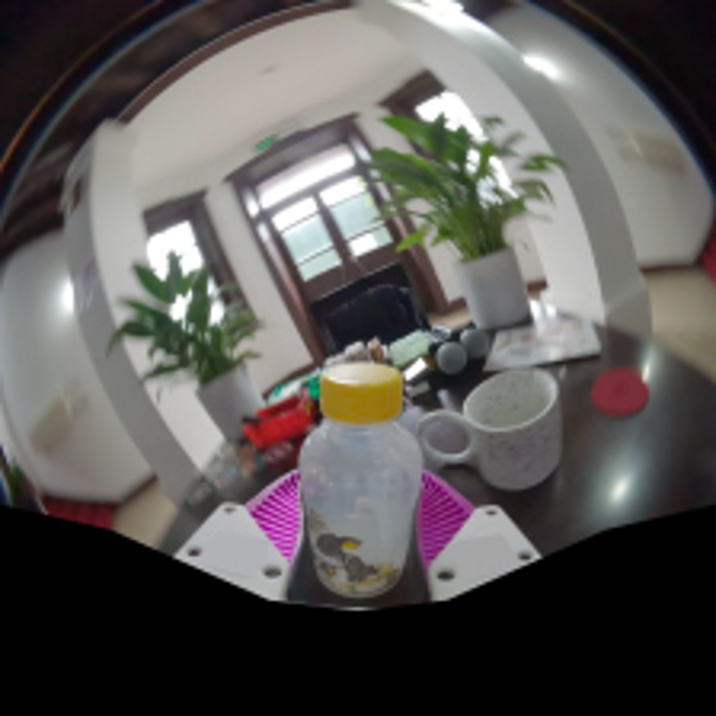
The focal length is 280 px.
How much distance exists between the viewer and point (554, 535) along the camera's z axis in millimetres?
141

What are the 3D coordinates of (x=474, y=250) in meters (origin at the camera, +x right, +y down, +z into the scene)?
(0.248, -0.228, 0.534)

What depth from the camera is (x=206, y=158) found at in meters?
2.53

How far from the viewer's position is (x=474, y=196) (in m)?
0.49

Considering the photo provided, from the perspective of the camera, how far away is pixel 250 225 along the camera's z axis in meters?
3.13

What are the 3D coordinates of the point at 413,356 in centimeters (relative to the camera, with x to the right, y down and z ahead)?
(10.2, -0.1, 51.5)

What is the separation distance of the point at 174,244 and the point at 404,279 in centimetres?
338.6

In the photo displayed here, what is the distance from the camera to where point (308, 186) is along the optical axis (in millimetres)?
3208

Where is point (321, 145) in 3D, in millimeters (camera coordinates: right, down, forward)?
(-509, -2855, 2937)

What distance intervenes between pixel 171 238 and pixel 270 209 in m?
1.44

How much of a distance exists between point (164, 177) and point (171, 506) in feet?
12.61

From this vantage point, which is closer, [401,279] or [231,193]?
[401,279]

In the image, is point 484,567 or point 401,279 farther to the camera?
point 401,279

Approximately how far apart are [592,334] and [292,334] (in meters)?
3.50

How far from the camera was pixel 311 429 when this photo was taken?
51.0 centimetres

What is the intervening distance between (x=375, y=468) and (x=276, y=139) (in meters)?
4.03

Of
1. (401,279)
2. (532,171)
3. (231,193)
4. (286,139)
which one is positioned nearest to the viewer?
(532,171)

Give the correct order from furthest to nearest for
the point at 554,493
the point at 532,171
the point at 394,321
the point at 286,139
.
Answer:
the point at 286,139, the point at 394,321, the point at 532,171, the point at 554,493

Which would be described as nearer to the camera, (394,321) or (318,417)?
(318,417)

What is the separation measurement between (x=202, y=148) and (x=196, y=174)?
1.922ft

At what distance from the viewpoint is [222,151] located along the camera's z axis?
2.60 metres

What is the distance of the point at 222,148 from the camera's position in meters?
2.53

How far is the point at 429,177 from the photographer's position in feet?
1.63
